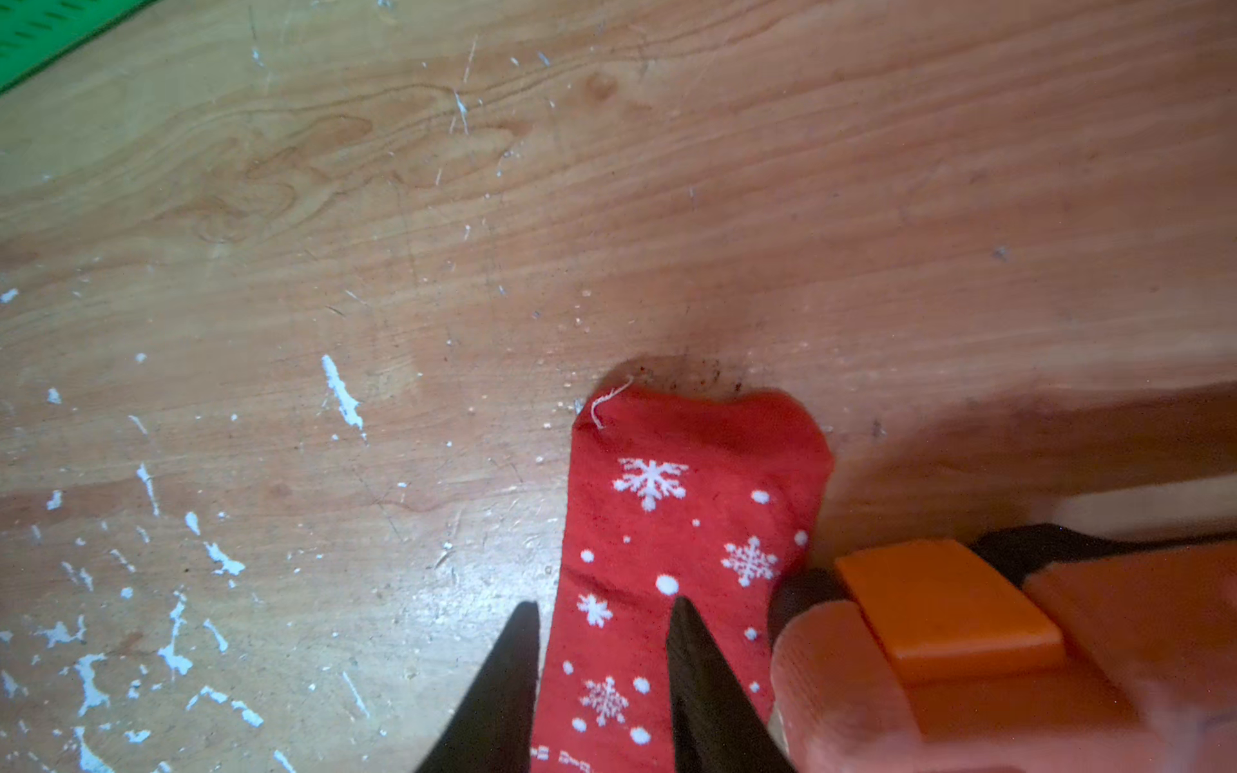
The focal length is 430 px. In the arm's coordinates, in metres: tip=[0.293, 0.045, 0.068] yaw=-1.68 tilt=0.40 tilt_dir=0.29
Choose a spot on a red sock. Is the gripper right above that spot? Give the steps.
Red sock: pixel (693, 481)
Going straight down, the gripper lands at: (632, 530)
Offset right in the image ~ 0.019 m
Offset up in the image ~ 0.016 m
Image right, in the arm's axes = (cos(yaw), sin(yaw)) = (cos(-1.68), sin(-1.68)) = (-0.109, -0.994)
Image up, in the arm's axes = (-sin(yaw), cos(yaw)) = (0.994, -0.109)
Move = offset right * image right + offset up * image up = 0.019 * (-0.109, -0.994) + 0.016 * (0.994, -0.109) = (0.014, -0.021) m
Goal = tip + move = (0.293, 0.045) + (0.014, -0.021) = (0.307, 0.024) m
Length of the move = sqrt(0.014**2 + (-0.021)**2) = 0.025 m
Lined up (within 0.02 m)? 0.025 >= 0.02, so no
